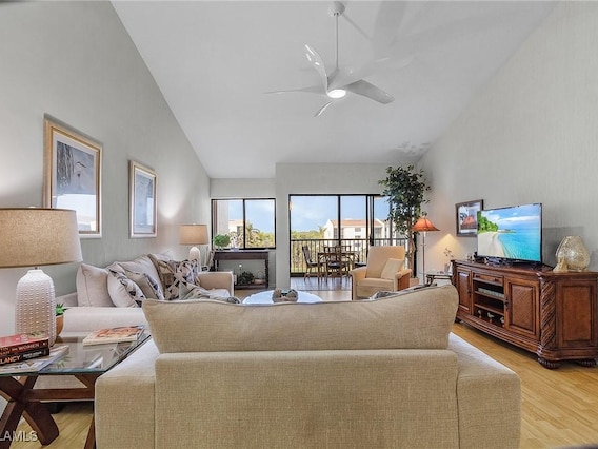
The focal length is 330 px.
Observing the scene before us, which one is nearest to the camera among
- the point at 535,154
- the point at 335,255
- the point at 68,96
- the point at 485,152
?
the point at 68,96

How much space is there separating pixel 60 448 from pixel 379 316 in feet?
6.04

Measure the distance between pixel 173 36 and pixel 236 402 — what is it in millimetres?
3710

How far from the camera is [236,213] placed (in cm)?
747

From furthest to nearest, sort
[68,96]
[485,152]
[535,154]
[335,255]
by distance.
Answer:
[335,255] → [485,152] → [535,154] → [68,96]

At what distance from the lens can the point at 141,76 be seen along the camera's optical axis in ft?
12.5

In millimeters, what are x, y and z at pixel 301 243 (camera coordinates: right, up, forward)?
(69, -483, 8258)

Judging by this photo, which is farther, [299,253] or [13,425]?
[299,253]

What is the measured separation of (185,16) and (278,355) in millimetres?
3446

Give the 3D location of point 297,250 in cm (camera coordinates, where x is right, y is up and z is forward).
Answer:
(-4, -64, 825)

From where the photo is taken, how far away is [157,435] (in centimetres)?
107

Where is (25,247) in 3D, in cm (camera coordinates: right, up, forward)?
(-126, -10, 155)

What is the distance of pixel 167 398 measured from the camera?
3.52 feet

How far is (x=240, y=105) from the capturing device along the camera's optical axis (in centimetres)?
466

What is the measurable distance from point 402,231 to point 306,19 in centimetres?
387

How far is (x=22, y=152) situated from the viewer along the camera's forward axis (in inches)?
83.3

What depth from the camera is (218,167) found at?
661cm

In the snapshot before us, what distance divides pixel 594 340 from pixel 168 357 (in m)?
3.29

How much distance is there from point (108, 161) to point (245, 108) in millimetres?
2148

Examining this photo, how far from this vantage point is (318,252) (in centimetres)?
755

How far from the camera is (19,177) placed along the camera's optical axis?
2092mm

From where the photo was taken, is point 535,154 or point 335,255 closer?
point 535,154

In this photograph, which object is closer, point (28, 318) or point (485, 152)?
point (28, 318)
